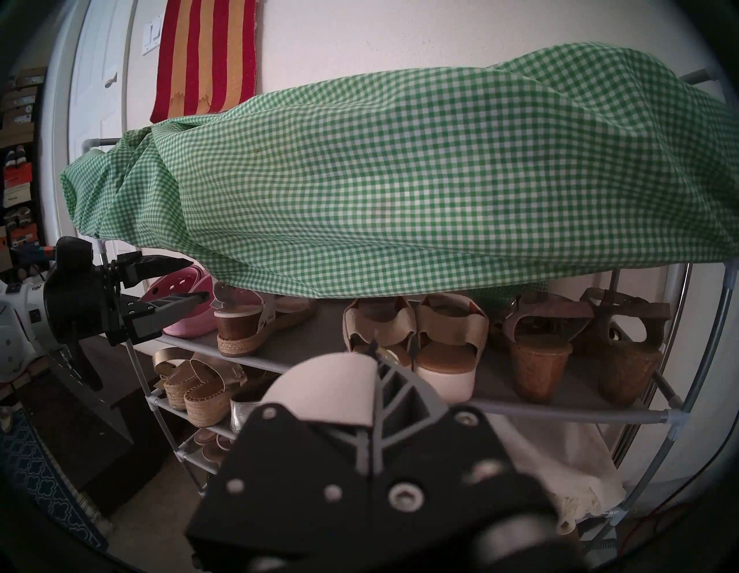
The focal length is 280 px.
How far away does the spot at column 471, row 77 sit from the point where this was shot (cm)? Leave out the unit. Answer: 14.9
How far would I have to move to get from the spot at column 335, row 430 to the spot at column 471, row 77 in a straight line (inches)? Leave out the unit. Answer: 7.5
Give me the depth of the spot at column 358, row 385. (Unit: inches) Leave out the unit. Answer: 3.8
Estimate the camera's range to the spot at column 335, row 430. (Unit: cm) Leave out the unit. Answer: 7.7
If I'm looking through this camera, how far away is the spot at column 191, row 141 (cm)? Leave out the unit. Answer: 24.1
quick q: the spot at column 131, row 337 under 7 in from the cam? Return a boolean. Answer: False
